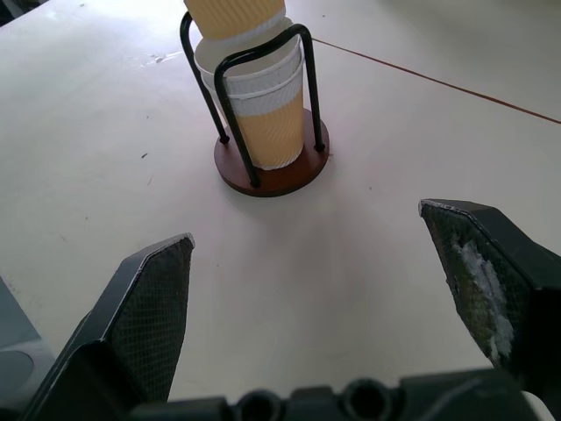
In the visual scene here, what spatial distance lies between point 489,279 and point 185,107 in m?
0.341

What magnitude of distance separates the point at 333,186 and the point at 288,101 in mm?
74

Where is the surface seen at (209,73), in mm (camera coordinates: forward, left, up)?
(206, 39, 82)

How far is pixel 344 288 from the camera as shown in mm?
224

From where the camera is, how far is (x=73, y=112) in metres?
0.373

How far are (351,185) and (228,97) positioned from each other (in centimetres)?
11.4

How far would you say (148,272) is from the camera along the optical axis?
7.5 cm

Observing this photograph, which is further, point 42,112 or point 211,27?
point 42,112

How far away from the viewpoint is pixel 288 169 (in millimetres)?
282

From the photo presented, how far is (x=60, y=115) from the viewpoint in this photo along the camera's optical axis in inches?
14.68

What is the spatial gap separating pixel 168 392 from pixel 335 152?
0.242 metres

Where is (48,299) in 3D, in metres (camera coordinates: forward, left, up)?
(0.257, 0.171, -0.067)

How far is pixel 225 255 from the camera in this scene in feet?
0.798

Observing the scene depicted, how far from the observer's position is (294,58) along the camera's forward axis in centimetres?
21.0

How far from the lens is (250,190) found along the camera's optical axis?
0.275 meters

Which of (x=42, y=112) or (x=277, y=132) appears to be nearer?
(x=277, y=132)

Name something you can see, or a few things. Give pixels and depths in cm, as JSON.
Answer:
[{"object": "nested cups", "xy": [264, 115], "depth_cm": 23.8}]

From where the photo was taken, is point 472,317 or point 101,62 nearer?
point 472,317
